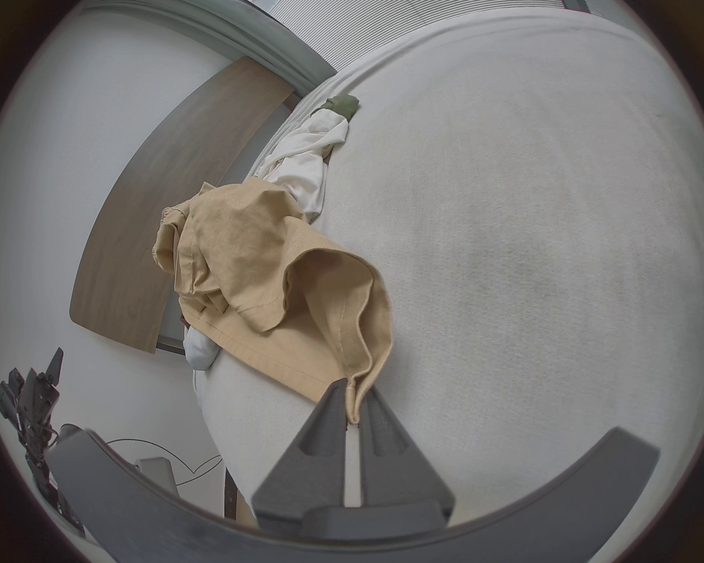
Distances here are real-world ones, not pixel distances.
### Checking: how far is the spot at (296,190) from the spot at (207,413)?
15.4 in

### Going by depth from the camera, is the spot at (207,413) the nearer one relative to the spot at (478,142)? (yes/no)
no

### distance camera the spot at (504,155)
3.5 in

